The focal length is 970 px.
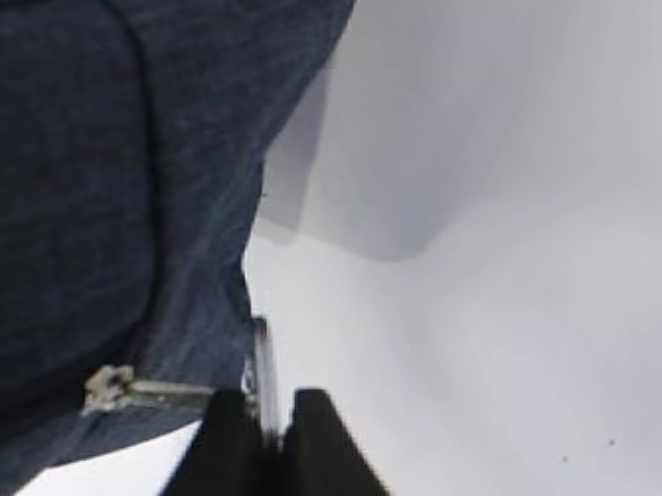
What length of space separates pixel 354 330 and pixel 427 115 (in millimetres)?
65

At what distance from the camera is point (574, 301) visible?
0.226 metres

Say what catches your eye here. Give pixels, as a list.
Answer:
- zipper slider [113,390]

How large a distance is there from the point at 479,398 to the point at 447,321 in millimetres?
22

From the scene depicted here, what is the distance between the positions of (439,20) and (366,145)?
36 mm

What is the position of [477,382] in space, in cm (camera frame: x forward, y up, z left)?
(24.8, -3.4, -3.7)

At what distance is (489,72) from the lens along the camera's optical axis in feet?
0.703

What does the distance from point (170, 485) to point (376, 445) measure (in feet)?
0.600

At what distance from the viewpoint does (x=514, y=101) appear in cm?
21.3

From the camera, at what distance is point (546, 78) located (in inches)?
8.18

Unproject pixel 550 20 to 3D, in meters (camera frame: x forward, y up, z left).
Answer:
(0.203, 0.047, -0.045)

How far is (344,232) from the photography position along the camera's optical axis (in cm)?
24.9

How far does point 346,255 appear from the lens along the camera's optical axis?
9.91 inches

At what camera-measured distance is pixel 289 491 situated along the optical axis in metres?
0.095

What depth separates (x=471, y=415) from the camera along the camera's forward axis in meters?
0.252
